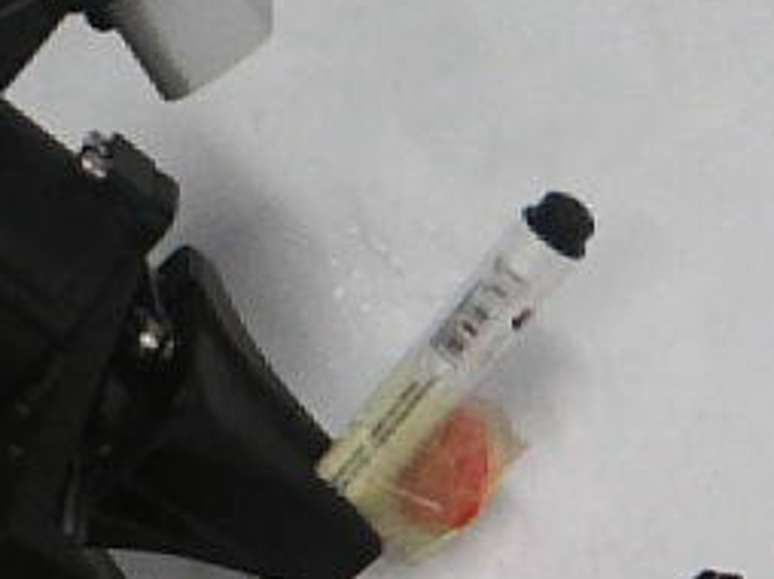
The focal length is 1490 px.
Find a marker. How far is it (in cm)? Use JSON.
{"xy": [540, 248], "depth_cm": 31.5}
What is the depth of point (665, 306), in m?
0.342
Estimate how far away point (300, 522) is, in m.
0.328
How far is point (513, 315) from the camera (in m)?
0.326
